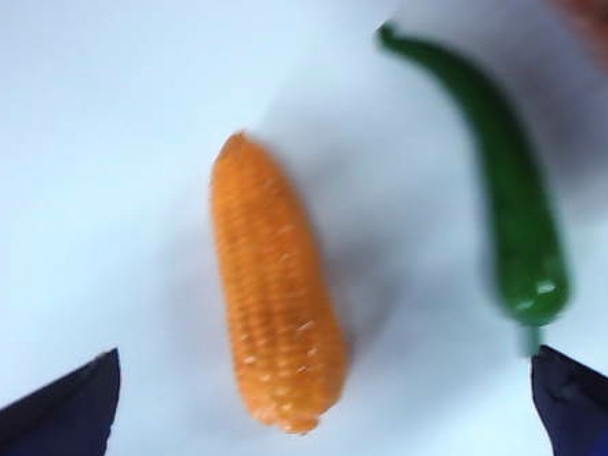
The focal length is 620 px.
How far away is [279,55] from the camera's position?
33.0 cm

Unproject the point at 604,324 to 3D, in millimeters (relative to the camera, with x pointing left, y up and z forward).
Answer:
(-135, -43, 276)

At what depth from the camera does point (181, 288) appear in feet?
1.03

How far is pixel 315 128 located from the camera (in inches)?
12.51

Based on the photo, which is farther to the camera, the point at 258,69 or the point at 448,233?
the point at 258,69

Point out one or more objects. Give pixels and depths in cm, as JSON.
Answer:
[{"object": "corn", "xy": [275, 285], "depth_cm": 25.6}]

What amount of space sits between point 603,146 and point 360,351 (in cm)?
14.7

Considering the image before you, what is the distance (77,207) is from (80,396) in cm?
25.8

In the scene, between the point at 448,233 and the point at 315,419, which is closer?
the point at 315,419

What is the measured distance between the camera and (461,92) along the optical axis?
0.29 metres

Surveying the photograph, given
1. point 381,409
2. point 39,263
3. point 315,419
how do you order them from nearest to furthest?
point 315,419 → point 381,409 → point 39,263

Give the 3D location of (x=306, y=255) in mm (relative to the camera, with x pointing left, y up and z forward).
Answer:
(-1, -12, 263)

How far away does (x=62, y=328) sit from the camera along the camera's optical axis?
12.72 inches

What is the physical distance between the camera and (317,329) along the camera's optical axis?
0.26 meters

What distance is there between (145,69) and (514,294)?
0.731 feet

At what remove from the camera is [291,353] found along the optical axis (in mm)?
254

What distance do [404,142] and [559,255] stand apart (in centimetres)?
9.3

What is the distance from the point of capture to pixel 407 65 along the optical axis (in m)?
0.31
